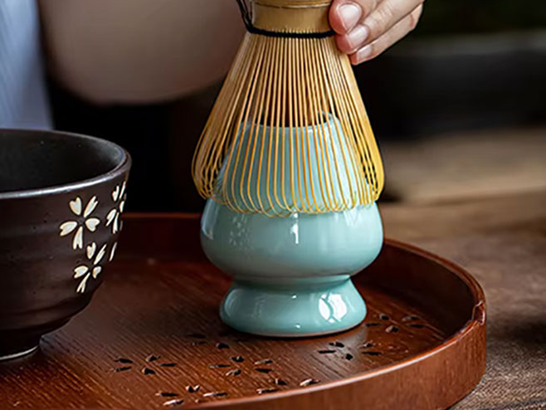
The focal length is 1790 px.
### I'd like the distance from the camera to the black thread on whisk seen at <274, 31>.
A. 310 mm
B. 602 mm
B.

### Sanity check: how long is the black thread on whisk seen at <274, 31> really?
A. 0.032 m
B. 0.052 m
A.

